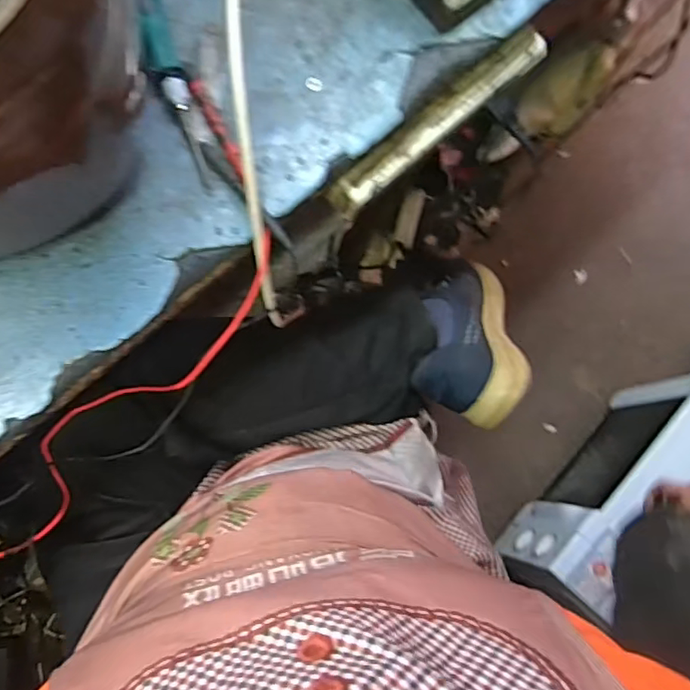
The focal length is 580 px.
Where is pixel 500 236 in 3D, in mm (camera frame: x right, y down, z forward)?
(345, -241, 1397)

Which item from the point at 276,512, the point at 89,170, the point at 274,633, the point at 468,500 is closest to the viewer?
the point at 274,633

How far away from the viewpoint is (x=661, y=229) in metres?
1.472

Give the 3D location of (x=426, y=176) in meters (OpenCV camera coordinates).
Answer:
(0.166, -0.358, 1.307)

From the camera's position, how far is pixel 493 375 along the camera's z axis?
0.639m

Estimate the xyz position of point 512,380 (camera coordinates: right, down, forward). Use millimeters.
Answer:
(173, 40, 631)

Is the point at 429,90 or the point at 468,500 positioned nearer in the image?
the point at 429,90

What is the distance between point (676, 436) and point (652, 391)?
0.141 metres

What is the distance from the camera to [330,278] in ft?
3.876

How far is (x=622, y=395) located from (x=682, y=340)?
9.12 inches

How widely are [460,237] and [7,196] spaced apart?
1.061 m

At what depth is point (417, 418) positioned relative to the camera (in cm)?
64.9

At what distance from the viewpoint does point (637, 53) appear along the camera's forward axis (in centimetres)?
114.1

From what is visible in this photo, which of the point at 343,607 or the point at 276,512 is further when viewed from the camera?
the point at 276,512

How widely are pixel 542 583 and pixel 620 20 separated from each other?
41.28 inches

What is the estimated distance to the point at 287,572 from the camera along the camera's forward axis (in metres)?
0.345

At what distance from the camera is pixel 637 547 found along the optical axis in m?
0.585

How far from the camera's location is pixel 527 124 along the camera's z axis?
53.78 inches

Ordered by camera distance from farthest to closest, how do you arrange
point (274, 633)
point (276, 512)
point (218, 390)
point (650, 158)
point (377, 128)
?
point (650, 158), point (218, 390), point (377, 128), point (276, 512), point (274, 633)

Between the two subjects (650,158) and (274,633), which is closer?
(274,633)

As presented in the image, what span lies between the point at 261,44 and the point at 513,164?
1.053m

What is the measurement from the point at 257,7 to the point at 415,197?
0.869 m

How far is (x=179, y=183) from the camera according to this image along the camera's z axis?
0.419 metres
